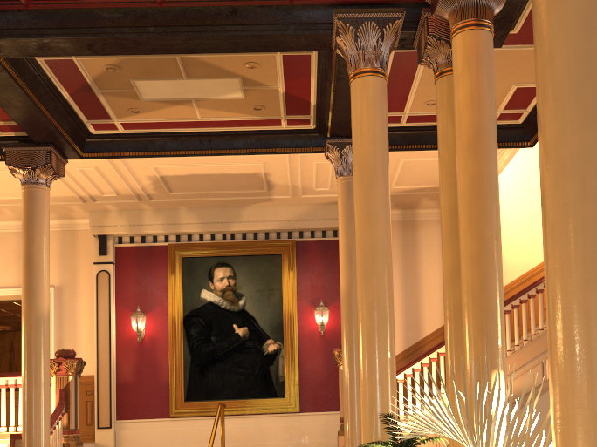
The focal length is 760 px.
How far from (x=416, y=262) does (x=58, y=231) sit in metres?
7.29

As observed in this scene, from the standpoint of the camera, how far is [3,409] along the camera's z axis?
11.2 m

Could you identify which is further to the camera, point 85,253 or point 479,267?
point 85,253

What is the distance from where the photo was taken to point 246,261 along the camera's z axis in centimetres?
1536

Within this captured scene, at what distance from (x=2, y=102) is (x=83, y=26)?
2.00 metres

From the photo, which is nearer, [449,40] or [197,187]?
[449,40]

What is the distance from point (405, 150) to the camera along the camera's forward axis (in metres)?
11.2

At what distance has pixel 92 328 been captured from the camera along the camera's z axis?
15315mm

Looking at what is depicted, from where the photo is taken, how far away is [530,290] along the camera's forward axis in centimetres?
1152

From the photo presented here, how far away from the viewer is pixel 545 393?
441 inches

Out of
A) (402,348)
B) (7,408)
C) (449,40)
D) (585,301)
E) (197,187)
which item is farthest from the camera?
(7,408)

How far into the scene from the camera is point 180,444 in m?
14.4

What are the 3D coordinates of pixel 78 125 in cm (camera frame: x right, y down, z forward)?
(-293, -126, 1072)

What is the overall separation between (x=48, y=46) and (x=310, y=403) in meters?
8.80

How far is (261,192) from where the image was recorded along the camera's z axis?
47.2 feet

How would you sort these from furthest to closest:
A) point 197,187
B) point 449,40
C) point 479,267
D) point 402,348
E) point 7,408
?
point 7,408 → point 402,348 → point 197,187 → point 449,40 → point 479,267

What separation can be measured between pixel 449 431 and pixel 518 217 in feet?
47.7

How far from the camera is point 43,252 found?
1048 centimetres

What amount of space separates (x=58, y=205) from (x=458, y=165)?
10.1m

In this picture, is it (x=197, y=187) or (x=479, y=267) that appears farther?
(x=197, y=187)

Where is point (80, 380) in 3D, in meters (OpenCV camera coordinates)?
(-4.29, 3.11, 15.03)

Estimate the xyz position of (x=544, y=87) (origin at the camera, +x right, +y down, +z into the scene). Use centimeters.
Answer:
(50, -27, 160)

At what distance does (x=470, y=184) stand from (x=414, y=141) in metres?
4.85
